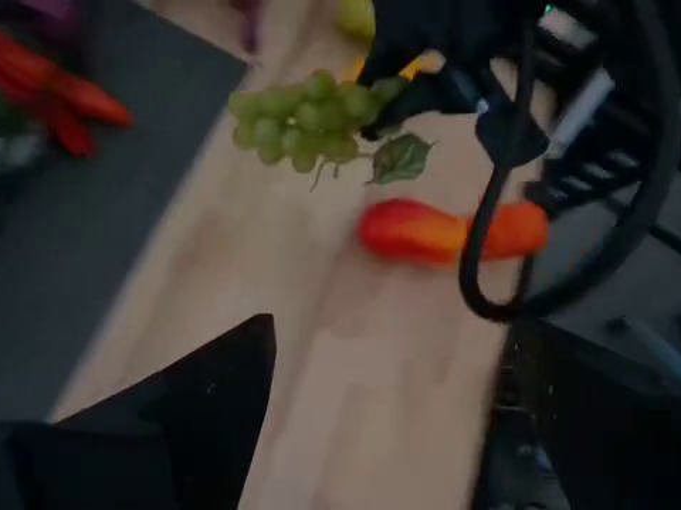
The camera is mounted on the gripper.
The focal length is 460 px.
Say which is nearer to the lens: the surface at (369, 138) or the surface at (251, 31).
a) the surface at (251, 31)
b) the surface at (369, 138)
b
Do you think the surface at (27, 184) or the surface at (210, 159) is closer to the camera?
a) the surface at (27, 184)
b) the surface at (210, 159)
a
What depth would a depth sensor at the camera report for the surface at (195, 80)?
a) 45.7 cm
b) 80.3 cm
a
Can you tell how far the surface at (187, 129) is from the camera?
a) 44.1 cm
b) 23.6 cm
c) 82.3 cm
a
